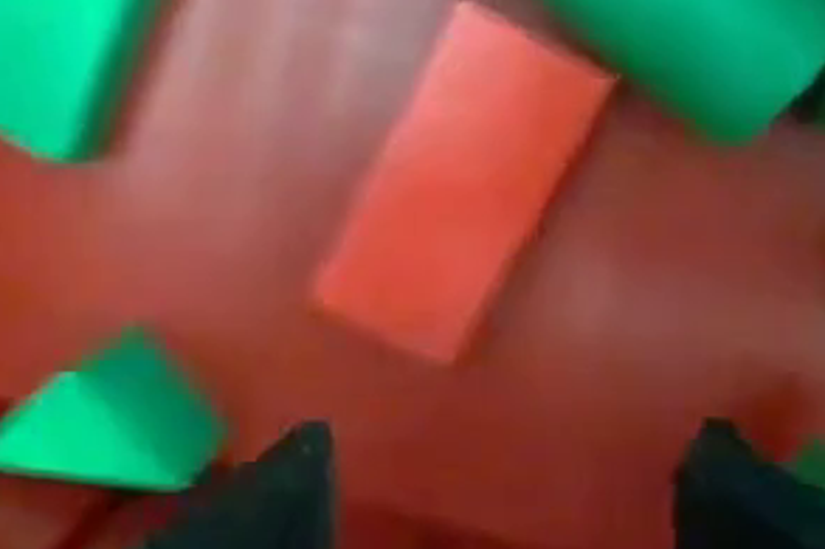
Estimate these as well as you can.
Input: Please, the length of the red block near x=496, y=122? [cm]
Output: 5.9 cm.
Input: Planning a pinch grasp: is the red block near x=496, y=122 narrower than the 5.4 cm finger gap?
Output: Yes.
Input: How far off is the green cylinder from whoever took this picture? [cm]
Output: 14.2 cm.
